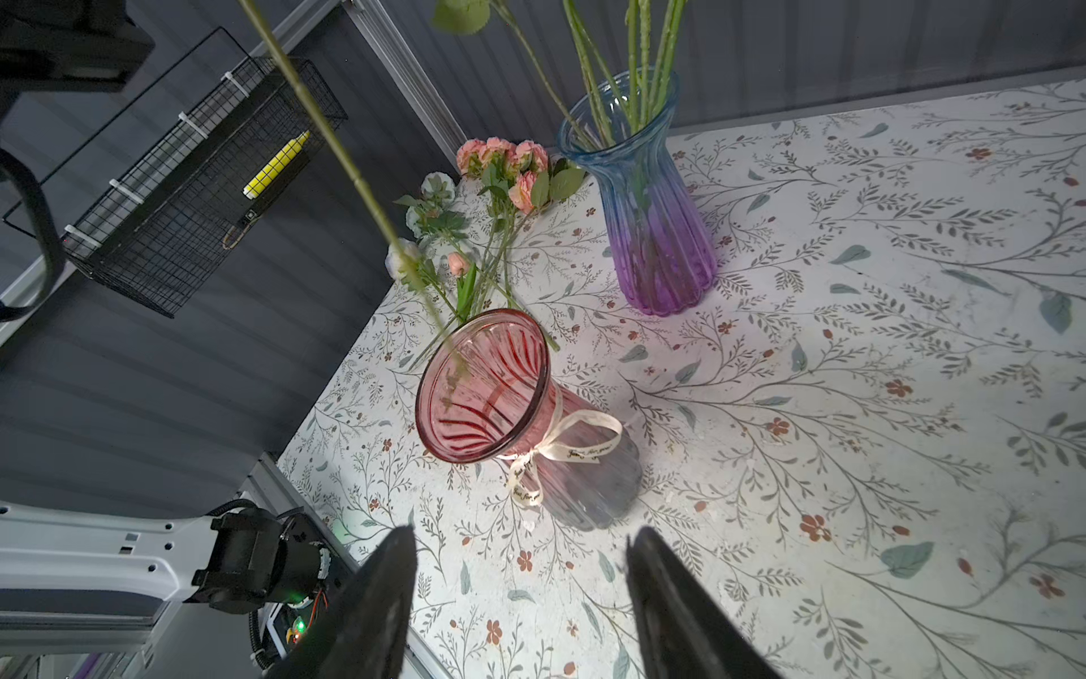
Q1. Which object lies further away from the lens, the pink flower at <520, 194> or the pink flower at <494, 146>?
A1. the pink flower at <494, 146>

